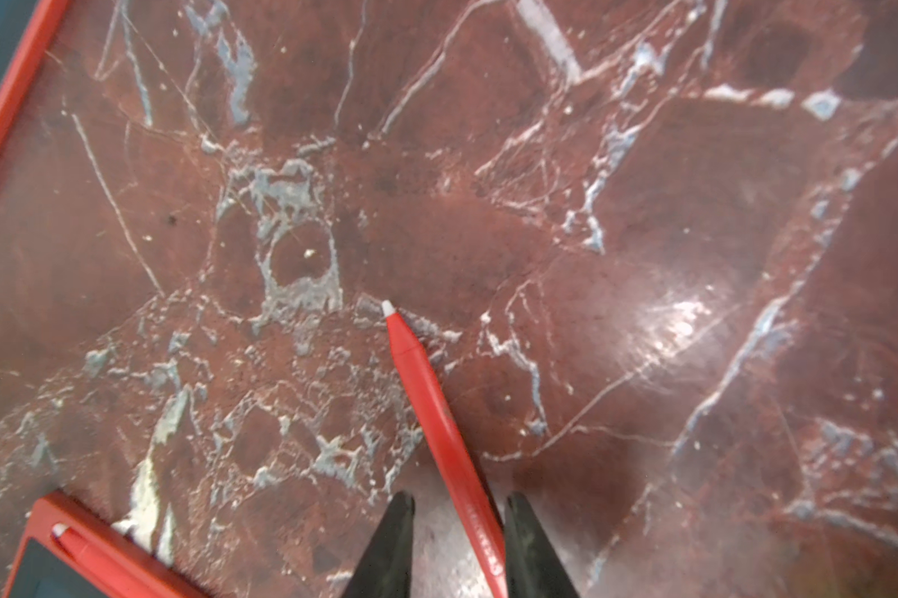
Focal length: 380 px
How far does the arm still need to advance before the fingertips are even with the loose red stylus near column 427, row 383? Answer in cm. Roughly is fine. That'd be 2 cm.
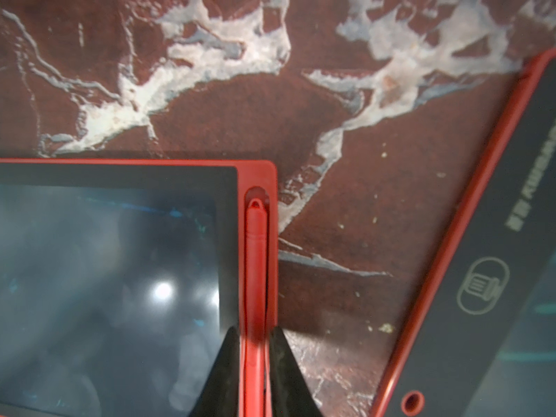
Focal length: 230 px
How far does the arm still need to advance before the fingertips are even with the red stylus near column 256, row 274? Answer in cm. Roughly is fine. That'd be 1 cm.
